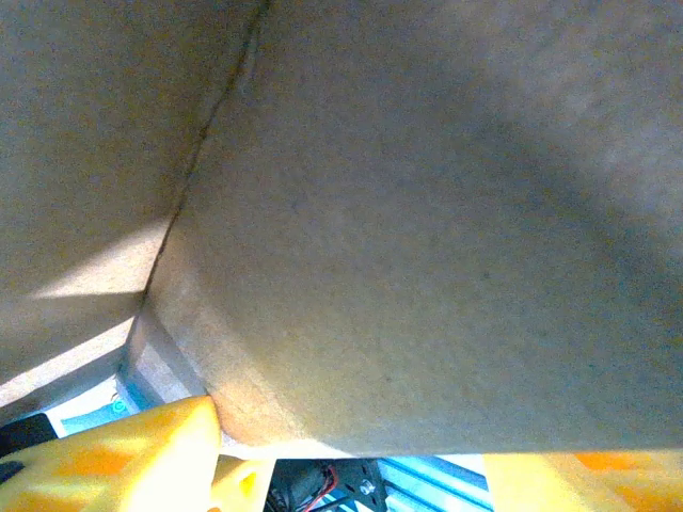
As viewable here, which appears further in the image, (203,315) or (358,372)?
(203,315)

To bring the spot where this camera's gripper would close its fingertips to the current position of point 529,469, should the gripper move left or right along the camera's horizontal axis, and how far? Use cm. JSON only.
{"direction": "right", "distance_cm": 3.0}

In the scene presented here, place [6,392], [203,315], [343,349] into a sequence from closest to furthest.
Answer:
[343,349], [203,315], [6,392]

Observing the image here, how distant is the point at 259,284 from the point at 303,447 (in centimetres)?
3.8

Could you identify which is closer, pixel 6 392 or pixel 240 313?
pixel 240 313

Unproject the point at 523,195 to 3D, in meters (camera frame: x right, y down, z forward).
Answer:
(0.018, -0.007, 0.043)

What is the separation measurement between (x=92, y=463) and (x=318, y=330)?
1.74 inches

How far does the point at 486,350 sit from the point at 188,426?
0.06 meters

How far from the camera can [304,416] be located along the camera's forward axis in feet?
0.26

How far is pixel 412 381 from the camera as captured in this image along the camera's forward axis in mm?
60

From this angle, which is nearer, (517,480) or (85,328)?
(517,480)

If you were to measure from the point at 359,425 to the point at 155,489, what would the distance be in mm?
33

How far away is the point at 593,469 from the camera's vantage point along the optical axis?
0.198 feet

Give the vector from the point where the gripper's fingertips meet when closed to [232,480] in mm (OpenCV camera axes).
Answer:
(-32, 26, 21)

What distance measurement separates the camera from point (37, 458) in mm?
65

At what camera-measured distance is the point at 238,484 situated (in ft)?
0.38

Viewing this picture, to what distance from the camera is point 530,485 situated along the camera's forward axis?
0.07 metres

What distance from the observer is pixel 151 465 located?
6.4cm

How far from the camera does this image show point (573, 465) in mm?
61

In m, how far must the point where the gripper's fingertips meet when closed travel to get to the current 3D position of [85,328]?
0.07

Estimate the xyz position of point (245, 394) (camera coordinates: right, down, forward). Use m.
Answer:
(-0.020, 0.028, 0.088)

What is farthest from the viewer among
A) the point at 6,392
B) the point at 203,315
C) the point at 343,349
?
the point at 6,392

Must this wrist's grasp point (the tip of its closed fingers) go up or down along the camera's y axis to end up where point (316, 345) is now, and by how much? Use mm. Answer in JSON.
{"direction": "up", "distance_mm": 21}

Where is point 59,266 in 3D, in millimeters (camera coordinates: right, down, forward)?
(-51, 1, 74)

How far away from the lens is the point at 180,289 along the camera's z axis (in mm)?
90

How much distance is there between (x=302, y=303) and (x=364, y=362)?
0.044 feet

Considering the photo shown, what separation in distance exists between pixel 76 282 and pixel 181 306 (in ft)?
0.07
